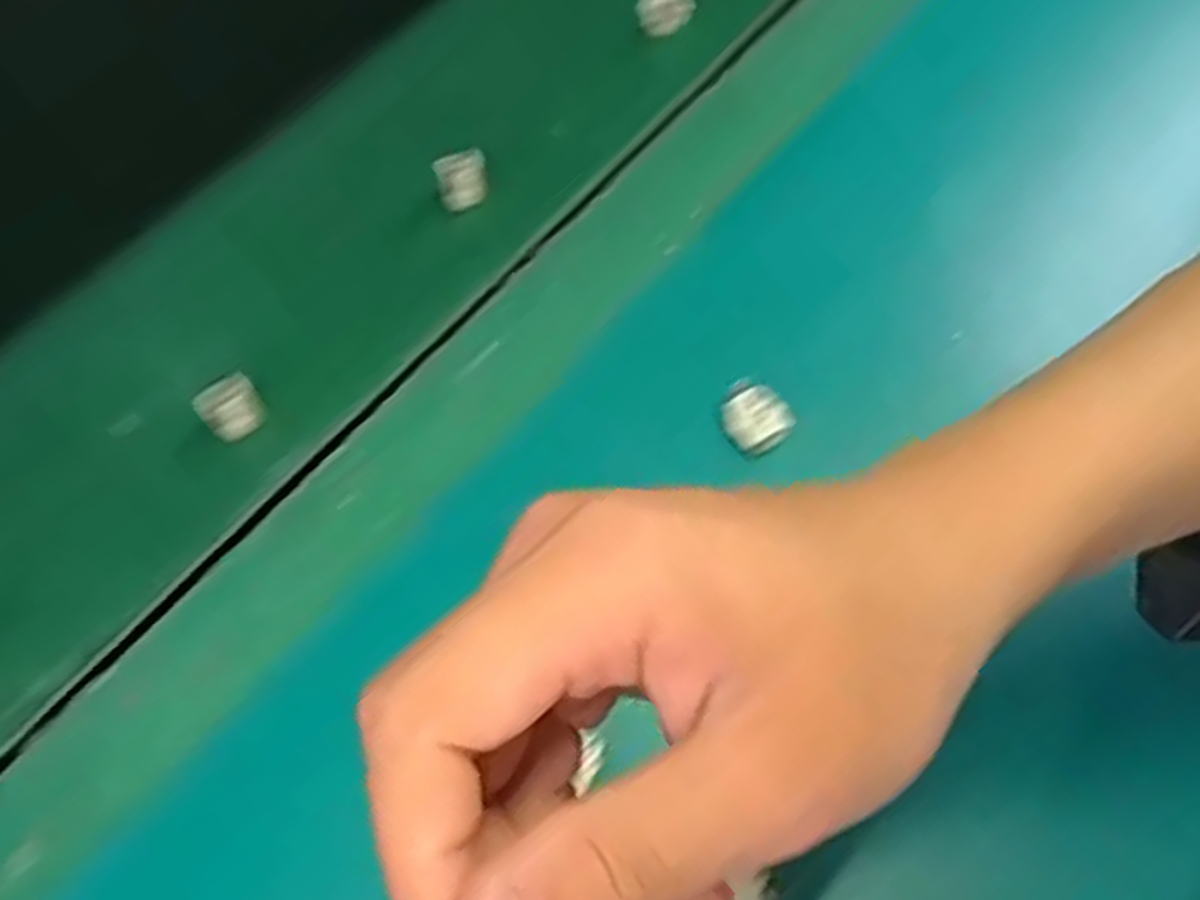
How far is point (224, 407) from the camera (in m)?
0.421
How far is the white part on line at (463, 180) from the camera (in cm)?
48.9
